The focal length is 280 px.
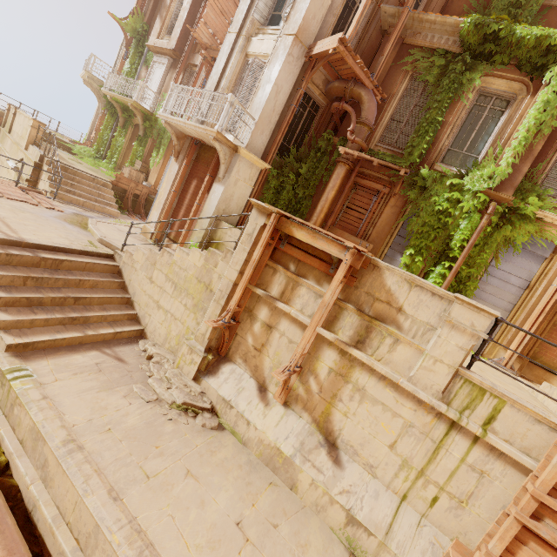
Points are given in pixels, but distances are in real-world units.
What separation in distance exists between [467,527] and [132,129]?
23.9 metres

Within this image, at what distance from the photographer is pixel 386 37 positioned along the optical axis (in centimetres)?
991

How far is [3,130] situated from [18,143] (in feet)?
14.6

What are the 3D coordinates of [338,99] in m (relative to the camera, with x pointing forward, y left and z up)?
(10.76, -2.30, 6.91)

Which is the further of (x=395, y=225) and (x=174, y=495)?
(x=395, y=225)

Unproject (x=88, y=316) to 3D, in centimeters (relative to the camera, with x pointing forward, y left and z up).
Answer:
(664, 453, -90)

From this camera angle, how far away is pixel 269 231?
18.8ft

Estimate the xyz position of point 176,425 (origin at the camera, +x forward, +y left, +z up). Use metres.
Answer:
(5.42, 1.99, -2.85)

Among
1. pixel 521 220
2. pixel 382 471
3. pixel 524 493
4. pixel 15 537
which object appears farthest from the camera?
pixel 521 220

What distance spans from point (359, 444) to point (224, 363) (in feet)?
10.6

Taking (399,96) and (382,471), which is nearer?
(382,471)

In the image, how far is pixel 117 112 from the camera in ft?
62.7

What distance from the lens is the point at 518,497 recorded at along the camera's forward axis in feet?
13.2

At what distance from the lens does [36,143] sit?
13617mm

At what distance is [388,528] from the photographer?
15.1 ft

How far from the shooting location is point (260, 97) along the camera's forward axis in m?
9.34

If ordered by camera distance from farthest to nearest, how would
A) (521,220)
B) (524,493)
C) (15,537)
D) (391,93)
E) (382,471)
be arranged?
(391,93) > (521,220) > (382,471) > (524,493) > (15,537)

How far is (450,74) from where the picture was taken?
928cm

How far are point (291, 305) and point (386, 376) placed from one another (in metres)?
2.24

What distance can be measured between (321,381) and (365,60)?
39.0ft

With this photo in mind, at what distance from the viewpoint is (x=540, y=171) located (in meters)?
8.51

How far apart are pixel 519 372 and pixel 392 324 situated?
22.0ft
